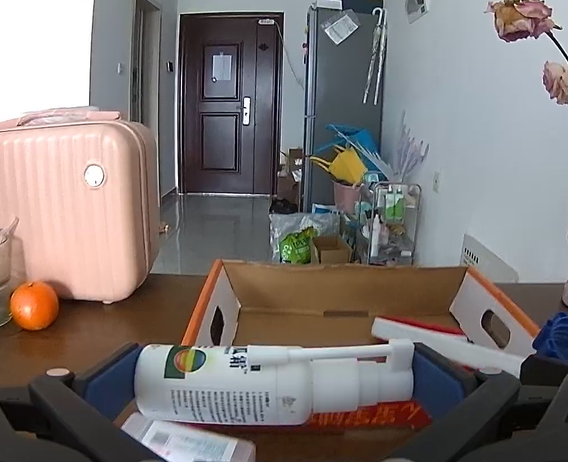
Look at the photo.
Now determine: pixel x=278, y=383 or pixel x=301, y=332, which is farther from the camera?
pixel x=301, y=332
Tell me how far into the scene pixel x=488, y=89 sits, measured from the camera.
133 centimeters
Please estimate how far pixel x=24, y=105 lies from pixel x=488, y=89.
278 centimeters
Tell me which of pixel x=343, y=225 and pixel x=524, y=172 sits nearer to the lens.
pixel x=524, y=172
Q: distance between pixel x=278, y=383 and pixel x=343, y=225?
259 centimeters
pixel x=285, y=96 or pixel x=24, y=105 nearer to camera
pixel x=24, y=105
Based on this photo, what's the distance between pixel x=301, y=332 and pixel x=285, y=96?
442 centimeters
